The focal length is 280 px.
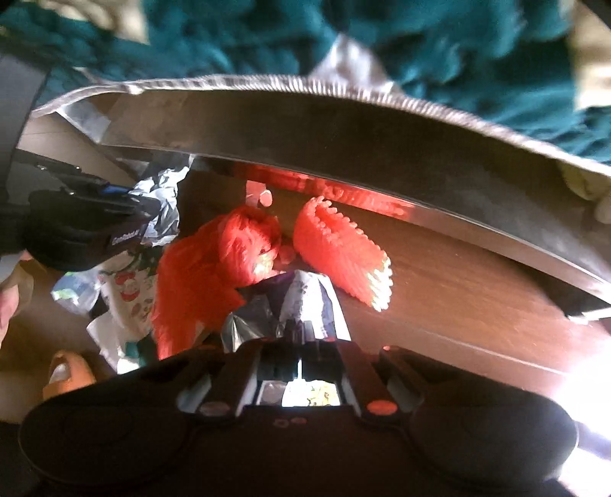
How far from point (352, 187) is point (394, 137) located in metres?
0.044

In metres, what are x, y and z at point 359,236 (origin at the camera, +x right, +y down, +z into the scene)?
(0.041, -0.016, 0.186)

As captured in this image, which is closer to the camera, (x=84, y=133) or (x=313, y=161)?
(x=313, y=161)

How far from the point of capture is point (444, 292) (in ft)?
0.742

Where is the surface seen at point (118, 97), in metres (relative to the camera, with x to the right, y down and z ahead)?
(-0.197, -0.179, 0.227)

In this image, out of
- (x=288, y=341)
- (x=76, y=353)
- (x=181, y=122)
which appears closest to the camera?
(x=288, y=341)

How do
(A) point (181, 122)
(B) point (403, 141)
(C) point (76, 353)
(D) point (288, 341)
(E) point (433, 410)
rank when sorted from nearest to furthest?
(E) point (433, 410) < (D) point (288, 341) < (B) point (403, 141) < (A) point (181, 122) < (C) point (76, 353)

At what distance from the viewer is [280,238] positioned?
0.261 m

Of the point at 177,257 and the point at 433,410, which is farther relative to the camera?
the point at 177,257

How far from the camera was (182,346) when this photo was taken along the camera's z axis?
21.7 centimetres

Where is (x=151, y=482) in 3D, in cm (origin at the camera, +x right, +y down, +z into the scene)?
(-2.5, 3.8, 3.2)

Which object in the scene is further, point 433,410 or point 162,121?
point 162,121

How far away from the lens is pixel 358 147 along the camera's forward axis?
0.164 meters

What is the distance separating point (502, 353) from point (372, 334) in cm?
13.0

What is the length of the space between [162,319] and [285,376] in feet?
0.520

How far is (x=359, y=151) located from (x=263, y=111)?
0.253 ft

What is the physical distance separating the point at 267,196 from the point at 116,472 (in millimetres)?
250

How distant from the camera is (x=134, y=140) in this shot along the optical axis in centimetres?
21.1

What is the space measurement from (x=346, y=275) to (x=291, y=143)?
9.9cm

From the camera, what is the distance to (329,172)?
16.5 centimetres

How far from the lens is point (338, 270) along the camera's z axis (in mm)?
203

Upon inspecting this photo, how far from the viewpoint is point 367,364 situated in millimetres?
80

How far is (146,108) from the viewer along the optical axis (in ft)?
0.699
